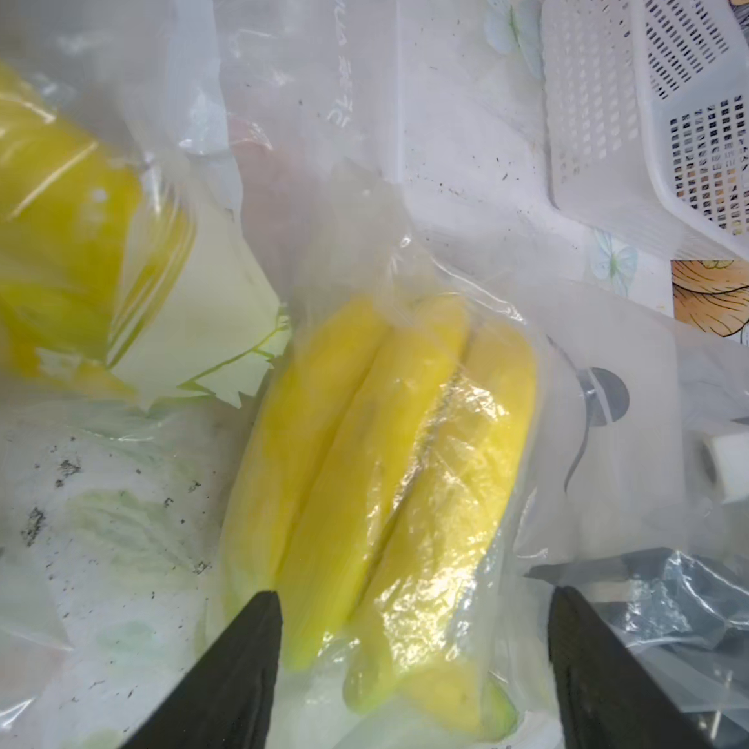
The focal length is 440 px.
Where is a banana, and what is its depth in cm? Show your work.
Location: (376, 449)
Edge pixels: (325, 461), (400, 493)
Size in the image = √((400 - 325)² + (493 - 461)²) = 82 px
Real size ≈ 3.0 cm
Distance from the camera = focal length × real size / size in the image = 440 × 3.0 / 82 = 16.1 cm
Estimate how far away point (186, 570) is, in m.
0.190
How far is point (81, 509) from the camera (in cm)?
16.9
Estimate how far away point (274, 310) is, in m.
0.151
